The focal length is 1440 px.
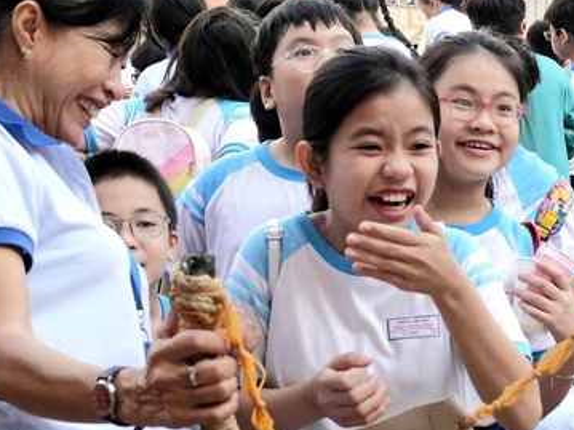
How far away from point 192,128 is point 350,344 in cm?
202

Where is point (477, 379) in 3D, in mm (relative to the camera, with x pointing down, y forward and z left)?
(252, 2209, -291)

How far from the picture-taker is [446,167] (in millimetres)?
3046

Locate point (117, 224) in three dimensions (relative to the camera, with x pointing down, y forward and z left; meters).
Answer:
(0.02, 3.14, 0.37)

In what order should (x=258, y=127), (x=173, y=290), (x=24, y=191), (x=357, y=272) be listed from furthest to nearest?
(x=258, y=127) > (x=357, y=272) > (x=24, y=191) > (x=173, y=290)

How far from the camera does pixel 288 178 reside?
3.31 metres

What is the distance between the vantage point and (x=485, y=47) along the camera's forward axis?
325 cm

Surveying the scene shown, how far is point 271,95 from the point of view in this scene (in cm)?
349

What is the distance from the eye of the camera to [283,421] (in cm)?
222

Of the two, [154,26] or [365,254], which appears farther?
[154,26]

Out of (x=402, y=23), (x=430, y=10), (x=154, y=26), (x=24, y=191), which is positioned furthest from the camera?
(x=402, y=23)

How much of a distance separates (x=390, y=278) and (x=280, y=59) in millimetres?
1406

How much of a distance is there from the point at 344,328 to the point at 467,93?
3.32ft

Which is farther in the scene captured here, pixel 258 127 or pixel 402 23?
pixel 402 23

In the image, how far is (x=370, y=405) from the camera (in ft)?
6.82

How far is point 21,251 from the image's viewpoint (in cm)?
186

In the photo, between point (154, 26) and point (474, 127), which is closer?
point (474, 127)

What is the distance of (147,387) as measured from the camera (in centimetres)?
163

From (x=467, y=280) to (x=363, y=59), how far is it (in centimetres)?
48

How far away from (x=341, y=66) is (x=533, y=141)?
3675mm

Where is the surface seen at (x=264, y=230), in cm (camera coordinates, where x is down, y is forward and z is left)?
(3, 241, 4)

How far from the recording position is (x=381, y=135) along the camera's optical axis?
92.8 inches

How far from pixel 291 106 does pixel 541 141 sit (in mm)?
2942
